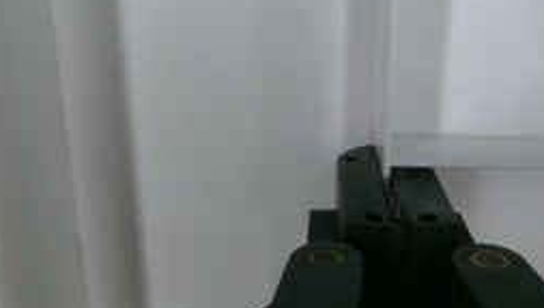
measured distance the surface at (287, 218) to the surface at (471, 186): 70 millimeters.
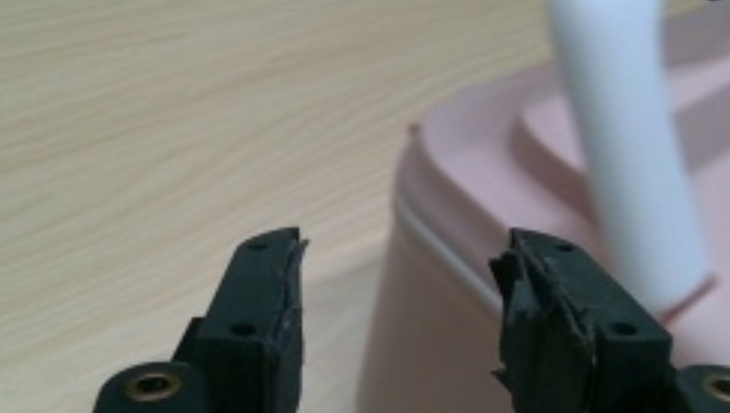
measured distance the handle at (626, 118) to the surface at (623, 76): 7 millimeters.
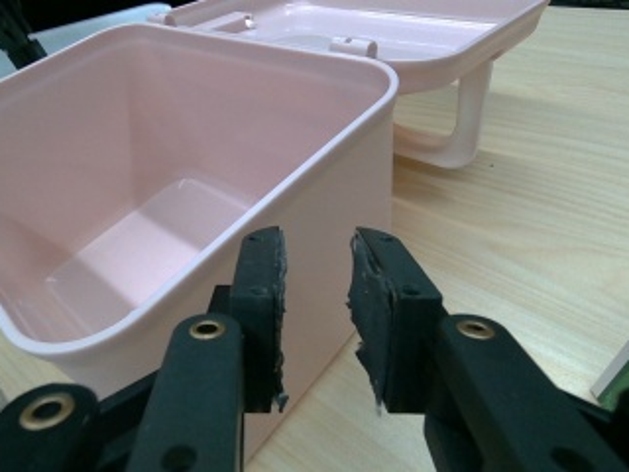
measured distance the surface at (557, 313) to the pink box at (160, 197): 283 millimeters.
